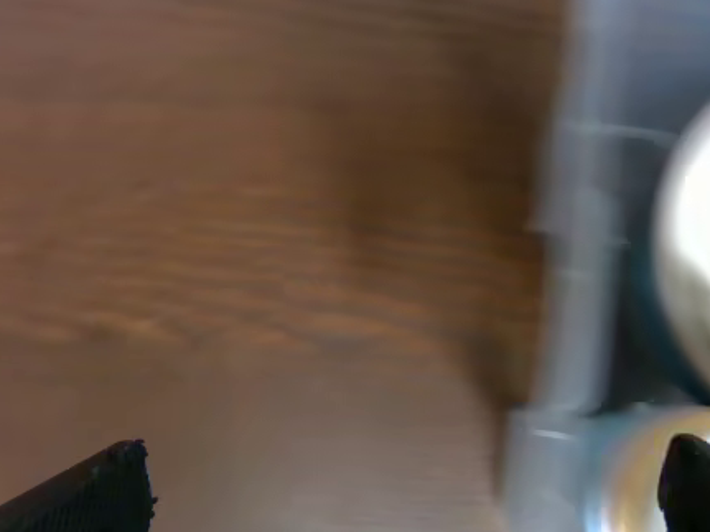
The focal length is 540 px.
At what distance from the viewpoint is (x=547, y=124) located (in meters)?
0.32

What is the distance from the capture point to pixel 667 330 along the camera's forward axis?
0.689 feet

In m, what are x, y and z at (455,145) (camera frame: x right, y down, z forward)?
(0.061, -0.072, 0.319)

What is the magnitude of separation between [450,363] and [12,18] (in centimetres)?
34.7

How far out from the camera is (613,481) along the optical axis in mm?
176

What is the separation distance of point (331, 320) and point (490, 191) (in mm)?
119

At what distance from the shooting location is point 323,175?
0.32m

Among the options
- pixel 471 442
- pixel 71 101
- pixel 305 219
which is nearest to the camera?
pixel 471 442

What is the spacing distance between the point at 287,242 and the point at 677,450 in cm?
25.4

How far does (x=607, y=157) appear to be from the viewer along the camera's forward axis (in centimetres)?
31.0

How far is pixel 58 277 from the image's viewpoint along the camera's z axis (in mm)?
320

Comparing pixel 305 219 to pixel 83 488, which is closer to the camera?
pixel 83 488

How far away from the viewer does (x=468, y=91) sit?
12.78 inches

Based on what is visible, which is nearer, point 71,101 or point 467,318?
point 467,318

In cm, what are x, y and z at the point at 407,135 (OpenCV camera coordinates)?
(3.2, -7.8, 32.2)

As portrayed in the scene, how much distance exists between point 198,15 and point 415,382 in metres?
0.26

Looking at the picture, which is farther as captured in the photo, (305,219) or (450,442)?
(305,219)

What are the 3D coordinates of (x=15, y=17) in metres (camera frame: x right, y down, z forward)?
(-0.214, -0.157, 0.356)

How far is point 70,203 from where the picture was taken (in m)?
0.33

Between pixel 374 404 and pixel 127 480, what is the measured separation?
209 millimetres

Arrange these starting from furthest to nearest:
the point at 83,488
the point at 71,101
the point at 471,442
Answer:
the point at 71,101, the point at 471,442, the point at 83,488

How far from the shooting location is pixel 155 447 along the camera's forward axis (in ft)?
0.98

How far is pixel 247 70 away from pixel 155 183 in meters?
0.09
